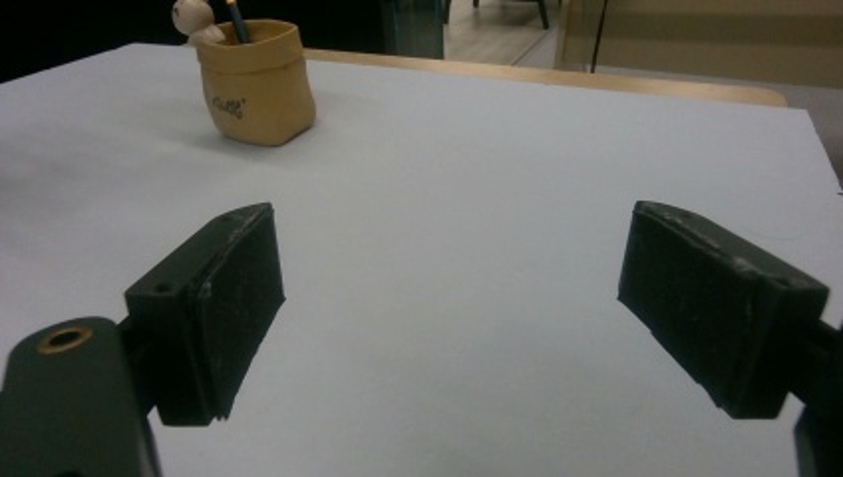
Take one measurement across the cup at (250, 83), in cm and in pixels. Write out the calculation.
Physical size ≈ 8.0 cm
Endpoints: (203, 94), (306, 72)
Apparent size = √((306 - 203)² + (94 - 72)²) = 105 px
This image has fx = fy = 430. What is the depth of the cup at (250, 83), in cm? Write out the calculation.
Distance from the camera = focal length · physical size / apparent size = 430 · 8.0 / 105 = 32.8 cm
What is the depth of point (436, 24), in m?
2.070
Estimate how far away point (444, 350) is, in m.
0.180
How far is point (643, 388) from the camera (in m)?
0.159
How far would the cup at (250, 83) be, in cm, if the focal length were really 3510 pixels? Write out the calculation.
Distance from the camera = focal length · physical size / apparent size = 3510 · 8.0 / 105 = 267.4 cm
